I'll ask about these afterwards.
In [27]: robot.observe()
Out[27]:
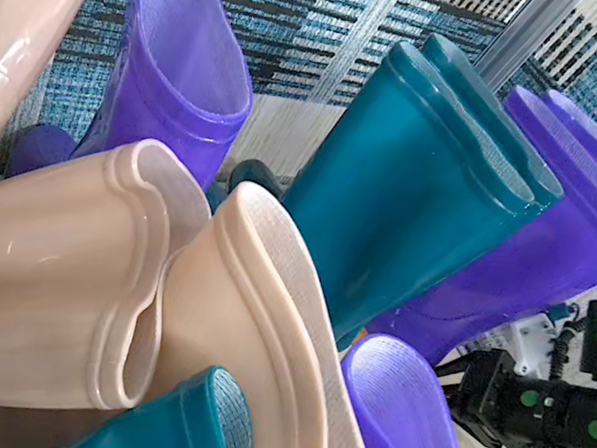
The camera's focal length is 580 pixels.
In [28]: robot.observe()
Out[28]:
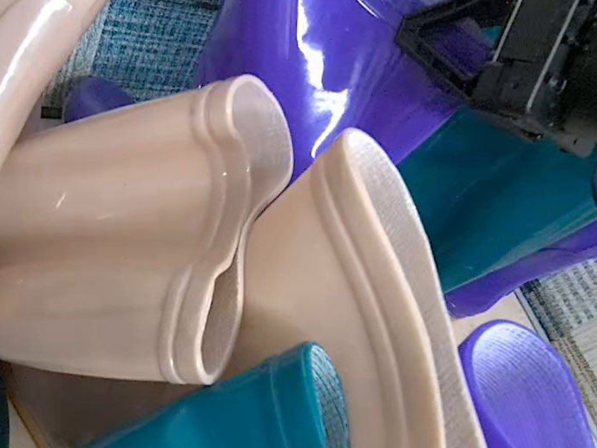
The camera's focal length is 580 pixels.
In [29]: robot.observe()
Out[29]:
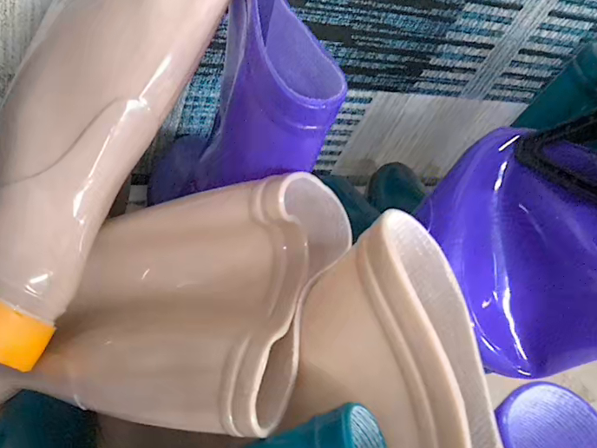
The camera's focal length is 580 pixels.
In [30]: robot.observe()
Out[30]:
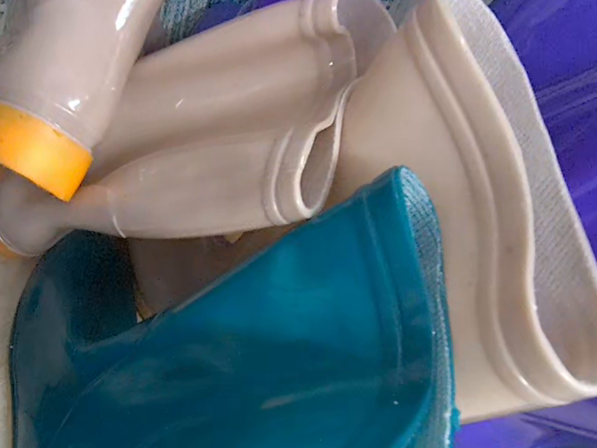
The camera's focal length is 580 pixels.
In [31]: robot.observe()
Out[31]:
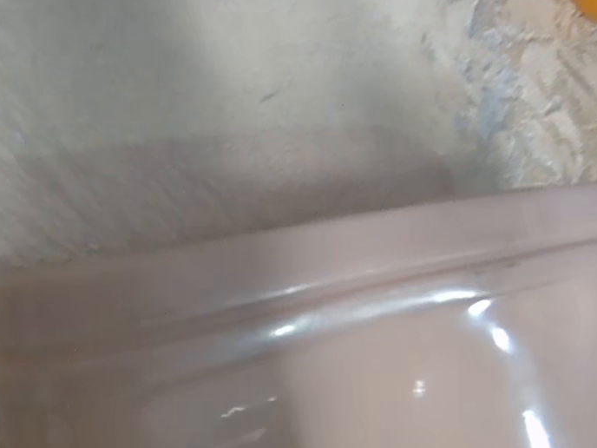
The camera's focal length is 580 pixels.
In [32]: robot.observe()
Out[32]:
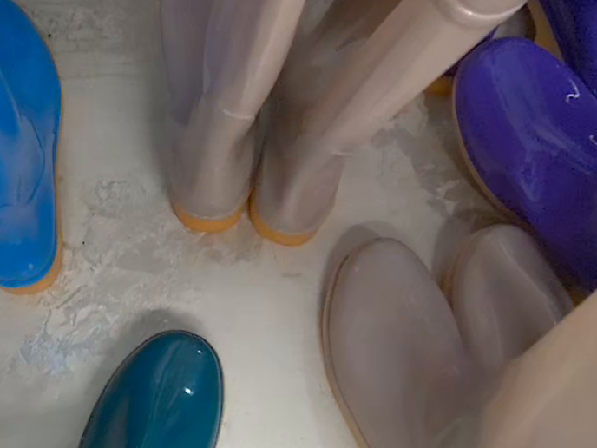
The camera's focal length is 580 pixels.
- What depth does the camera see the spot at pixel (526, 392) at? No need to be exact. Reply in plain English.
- About 0.24 m from the camera.
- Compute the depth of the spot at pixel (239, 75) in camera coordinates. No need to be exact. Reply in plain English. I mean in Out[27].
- About 0.33 m from the camera.
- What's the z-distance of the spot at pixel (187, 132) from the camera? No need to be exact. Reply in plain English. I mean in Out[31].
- The spot at pixel (187, 132) sits about 0.12 m away.
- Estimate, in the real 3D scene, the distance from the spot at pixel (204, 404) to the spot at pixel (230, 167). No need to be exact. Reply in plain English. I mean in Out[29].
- 0.14 m or so.
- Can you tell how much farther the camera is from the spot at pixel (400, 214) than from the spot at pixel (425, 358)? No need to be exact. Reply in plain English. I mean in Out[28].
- 0.03 m.
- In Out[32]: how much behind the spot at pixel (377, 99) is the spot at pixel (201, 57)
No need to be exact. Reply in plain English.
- By about 0.07 m.
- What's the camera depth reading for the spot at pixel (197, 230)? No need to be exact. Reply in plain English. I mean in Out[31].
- The spot at pixel (197, 230) sits about 0.12 m away.
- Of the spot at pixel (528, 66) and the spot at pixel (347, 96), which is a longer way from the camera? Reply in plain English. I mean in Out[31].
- The spot at pixel (528, 66) is the more distant one.
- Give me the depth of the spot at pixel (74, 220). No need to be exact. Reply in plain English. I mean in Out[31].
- 0.11 m.
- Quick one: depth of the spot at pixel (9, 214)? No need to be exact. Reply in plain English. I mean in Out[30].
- I'd say 0.36 m.
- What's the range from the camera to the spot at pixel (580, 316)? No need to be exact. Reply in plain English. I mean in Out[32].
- Roughly 0.22 m.
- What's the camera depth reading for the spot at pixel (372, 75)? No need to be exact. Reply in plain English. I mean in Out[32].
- It's about 0.27 m away.
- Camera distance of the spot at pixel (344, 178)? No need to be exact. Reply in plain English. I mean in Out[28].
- The spot at pixel (344, 178) sits about 0.22 m away.
